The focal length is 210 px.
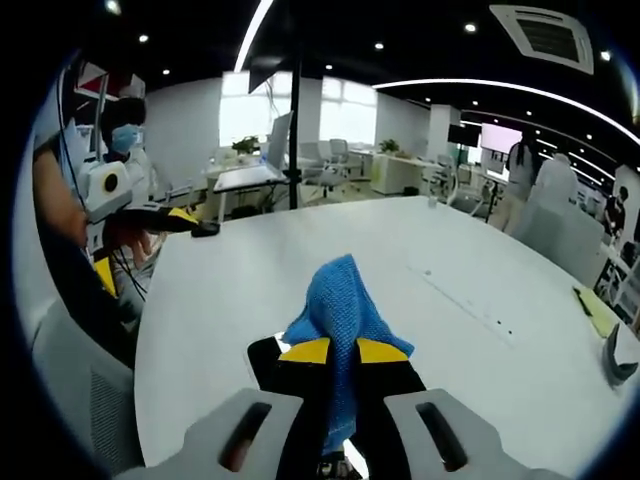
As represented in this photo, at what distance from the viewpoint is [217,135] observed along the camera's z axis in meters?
3.435

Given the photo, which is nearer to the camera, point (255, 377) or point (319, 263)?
point (255, 377)

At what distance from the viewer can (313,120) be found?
165.03 inches

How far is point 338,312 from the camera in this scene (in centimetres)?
10.7

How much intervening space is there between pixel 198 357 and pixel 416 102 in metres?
7.125

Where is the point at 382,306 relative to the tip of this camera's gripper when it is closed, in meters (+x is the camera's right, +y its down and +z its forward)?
(0.075, 0.052, 0.223)

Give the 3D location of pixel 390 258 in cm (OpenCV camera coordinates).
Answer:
(13.7, 3.2, 48.9)

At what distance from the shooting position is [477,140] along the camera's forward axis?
2.611 m

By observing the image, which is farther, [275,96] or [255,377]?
[275,96]

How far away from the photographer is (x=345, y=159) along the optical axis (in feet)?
12.825

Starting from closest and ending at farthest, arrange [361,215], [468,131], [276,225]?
[276,225] < [361,215] < [468,131]

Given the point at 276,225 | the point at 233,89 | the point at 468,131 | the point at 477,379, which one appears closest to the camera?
the point at 477,379

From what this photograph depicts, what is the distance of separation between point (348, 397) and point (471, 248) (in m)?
0.635

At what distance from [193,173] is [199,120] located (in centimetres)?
114.0

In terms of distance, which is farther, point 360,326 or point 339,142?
point 339,142

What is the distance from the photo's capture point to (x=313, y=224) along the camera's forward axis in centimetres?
63.9

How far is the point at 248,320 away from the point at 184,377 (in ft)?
0.473

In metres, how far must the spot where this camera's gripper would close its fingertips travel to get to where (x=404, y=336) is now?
0.210

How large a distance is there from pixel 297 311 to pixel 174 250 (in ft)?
1.362

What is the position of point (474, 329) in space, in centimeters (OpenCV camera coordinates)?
(25.0, 14.9, 28.9)

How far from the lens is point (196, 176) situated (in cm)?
356.6

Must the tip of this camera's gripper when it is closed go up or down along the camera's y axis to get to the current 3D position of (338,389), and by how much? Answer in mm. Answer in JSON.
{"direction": "down", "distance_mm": 21}

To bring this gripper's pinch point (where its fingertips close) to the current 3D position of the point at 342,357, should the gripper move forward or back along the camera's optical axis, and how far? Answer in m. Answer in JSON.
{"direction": "back", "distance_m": 0.028}

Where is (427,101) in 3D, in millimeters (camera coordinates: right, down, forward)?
(2818, -4271, 4755)

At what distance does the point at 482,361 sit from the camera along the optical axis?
230 millimetres

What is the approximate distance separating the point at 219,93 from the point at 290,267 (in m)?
4.680

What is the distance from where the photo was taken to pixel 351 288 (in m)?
0.116
